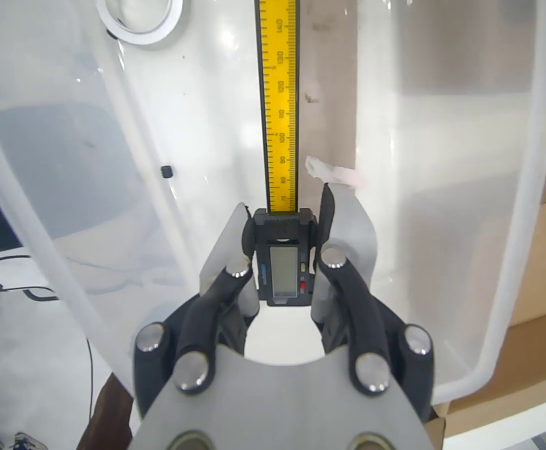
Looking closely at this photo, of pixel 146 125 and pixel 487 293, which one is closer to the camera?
pixel 487 293

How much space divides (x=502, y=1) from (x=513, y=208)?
8.0cm

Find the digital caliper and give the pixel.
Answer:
[281,107]

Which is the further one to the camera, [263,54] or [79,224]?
[79,224]

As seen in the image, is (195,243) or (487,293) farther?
(195,243)

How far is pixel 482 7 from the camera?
78mm

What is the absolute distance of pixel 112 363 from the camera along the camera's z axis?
0.110 metres

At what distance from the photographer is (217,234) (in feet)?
0.635

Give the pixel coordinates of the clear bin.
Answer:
(532, 155)

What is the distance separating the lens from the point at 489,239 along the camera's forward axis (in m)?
0.108

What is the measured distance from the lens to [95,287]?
4.20 inches

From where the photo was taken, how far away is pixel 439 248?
0.497 ft

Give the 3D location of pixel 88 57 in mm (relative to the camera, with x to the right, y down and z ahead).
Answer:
(-111, -100, 134)

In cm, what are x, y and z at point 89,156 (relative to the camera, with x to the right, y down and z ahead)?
(-9.6, -3.6, 12.5)

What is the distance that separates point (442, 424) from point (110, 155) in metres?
0.365

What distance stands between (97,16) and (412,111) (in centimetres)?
20.2

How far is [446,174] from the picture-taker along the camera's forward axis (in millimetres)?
130

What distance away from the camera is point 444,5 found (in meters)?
0.095

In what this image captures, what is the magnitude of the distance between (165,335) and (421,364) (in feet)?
0.234
